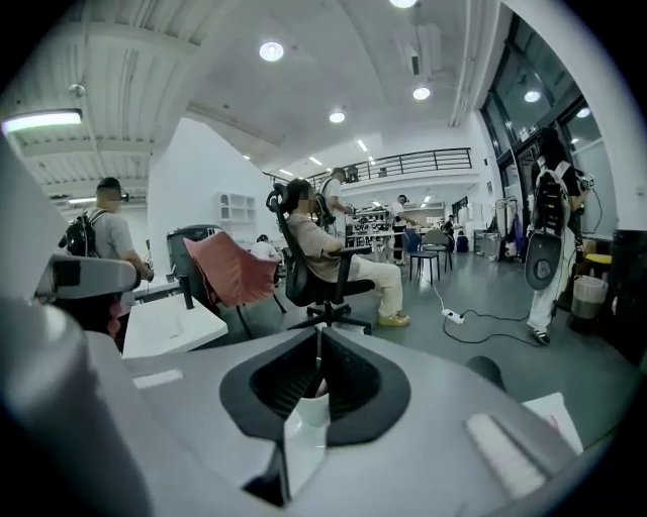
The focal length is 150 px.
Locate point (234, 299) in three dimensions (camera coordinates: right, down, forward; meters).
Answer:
(-0.673, 0.365, 1.090)

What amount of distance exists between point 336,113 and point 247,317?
6.05 m

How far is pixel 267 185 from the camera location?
413.9 centimetres

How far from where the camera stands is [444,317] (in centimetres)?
112.0

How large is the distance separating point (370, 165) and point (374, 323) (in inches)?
239.97

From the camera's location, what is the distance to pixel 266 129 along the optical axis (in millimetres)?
5353

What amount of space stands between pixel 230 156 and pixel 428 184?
19.573 feet

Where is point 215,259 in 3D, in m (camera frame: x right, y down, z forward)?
(-0.766, 0.043, 1.007)

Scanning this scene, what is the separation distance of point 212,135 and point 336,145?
17.510 ft

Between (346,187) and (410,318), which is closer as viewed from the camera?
(410,318)

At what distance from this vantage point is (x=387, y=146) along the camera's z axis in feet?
16.55

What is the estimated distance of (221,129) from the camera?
482.9 centimetres

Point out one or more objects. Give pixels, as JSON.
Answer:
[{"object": "white cup", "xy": [313, 405]}]

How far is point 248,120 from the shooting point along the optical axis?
469.4 cm

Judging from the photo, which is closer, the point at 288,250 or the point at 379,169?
the point at 288,250

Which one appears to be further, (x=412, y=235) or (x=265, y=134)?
(x=265, y=134)

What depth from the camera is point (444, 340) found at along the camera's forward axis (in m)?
0.85

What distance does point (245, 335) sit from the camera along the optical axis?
1.18 meters
